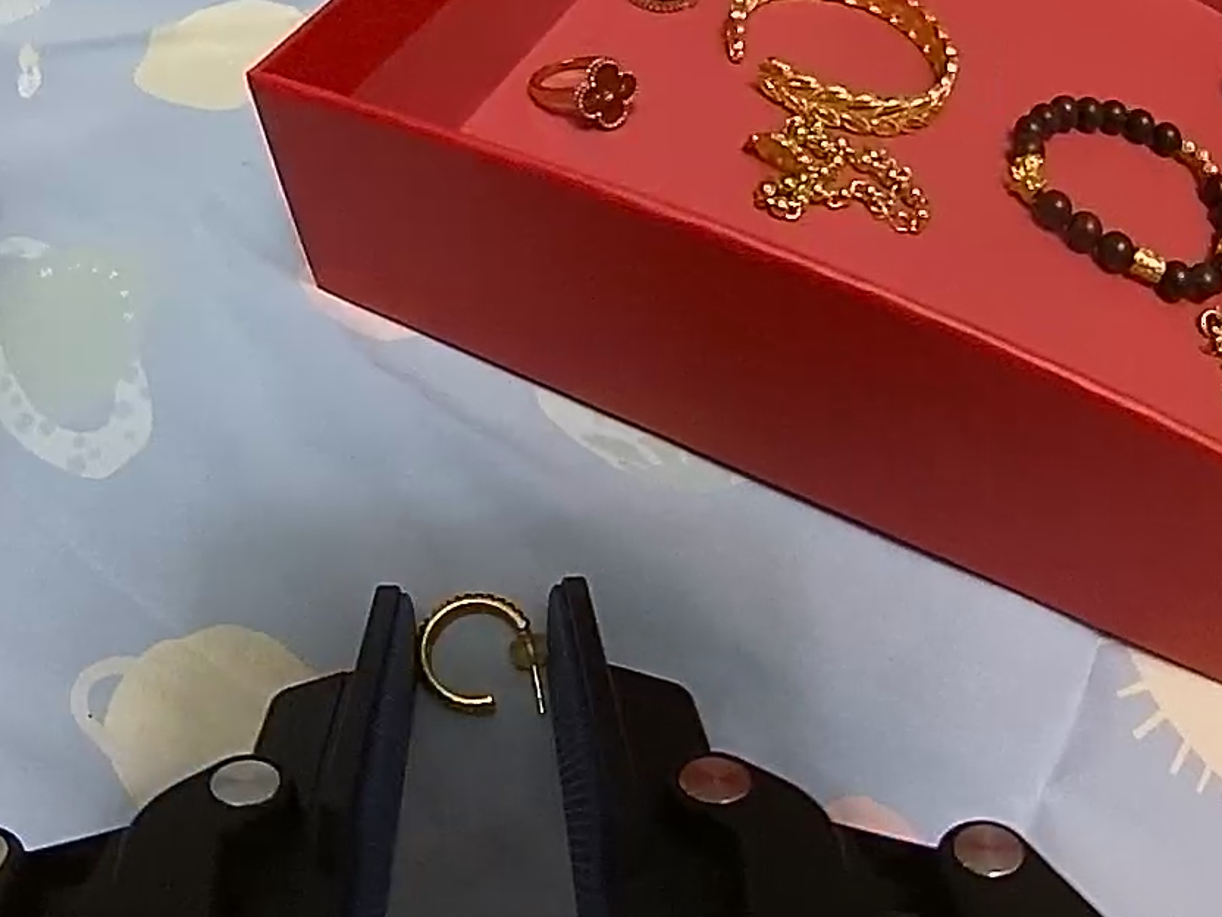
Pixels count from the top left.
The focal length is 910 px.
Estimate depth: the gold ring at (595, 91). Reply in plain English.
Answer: That's 0.180 m.
